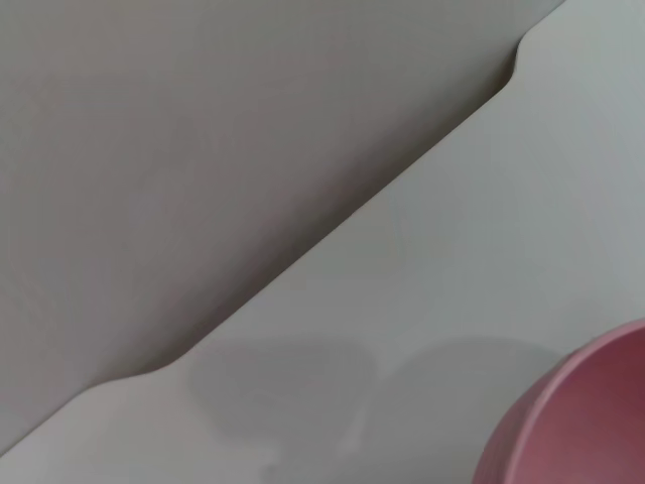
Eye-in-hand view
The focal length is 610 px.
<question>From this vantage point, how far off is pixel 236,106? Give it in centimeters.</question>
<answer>30.7</answer>
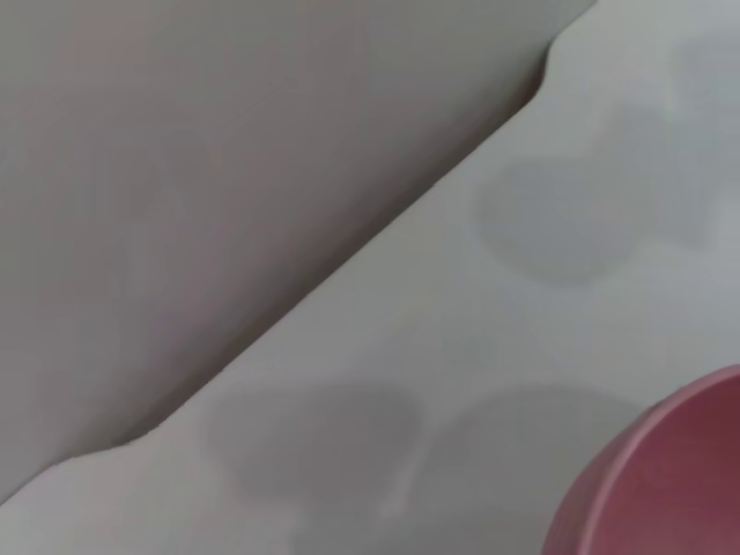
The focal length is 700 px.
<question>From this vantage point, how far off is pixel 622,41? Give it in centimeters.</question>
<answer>46.7</answer>
